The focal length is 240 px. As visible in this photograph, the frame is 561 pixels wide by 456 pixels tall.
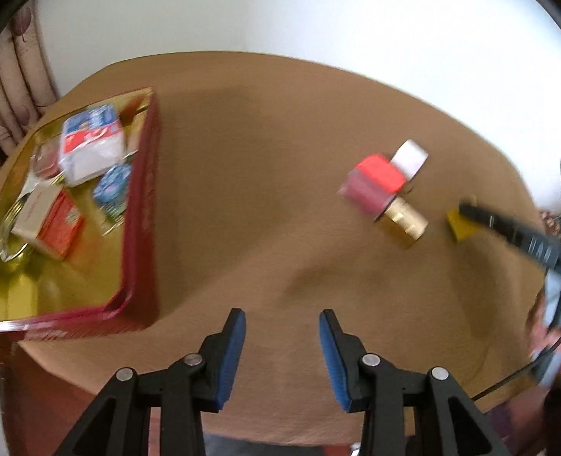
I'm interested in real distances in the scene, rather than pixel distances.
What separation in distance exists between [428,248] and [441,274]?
0.097ft

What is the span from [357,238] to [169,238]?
151 millimetres

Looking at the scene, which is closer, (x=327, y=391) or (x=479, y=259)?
(x=327, y=391)

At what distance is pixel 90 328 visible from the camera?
0.098 meters

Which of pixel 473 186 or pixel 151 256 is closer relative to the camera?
pixel 151 256

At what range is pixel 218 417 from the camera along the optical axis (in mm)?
106

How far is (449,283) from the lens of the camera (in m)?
0.185

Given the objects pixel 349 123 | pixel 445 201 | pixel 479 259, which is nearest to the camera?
pixel 479 259

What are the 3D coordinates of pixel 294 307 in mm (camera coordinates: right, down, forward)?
(10, 53, 153)

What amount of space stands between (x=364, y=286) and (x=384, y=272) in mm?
24

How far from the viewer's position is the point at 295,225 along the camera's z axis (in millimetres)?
188

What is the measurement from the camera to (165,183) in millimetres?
191

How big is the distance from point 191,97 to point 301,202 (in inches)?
8.96

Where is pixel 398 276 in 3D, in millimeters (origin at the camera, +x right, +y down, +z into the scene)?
(100, 39, 179)

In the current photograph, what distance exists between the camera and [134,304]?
10.4cm

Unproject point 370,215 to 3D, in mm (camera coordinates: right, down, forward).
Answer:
(82, -12, 207)

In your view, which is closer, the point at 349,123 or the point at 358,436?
the point at 358,436

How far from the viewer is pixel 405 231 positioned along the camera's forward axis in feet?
0.623

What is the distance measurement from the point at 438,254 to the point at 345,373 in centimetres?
19.2

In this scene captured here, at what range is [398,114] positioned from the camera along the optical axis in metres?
0.353

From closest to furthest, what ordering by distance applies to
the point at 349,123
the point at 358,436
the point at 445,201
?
the point at 358,436
the point at 445,201
the point at 349,123

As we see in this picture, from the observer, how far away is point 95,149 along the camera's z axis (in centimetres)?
13.1

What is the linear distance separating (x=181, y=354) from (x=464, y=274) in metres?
0.271
